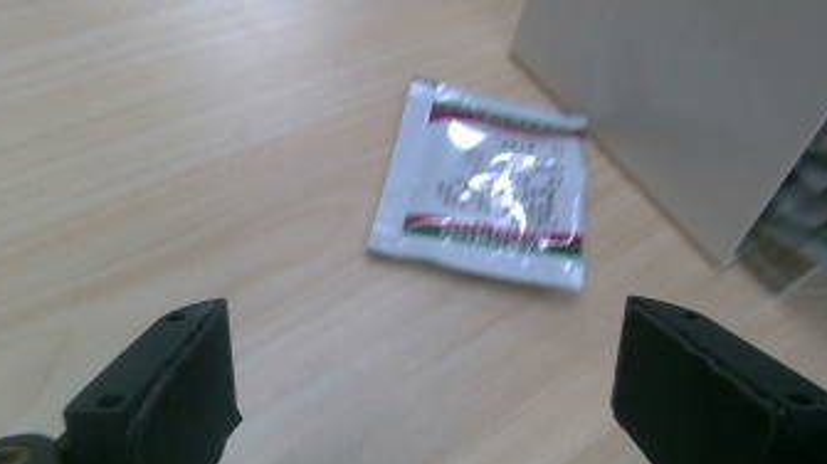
In reality, the sachet is 69 millimetres wide.
As far as I can tell, the sachet is 187 millimetres from the camera.
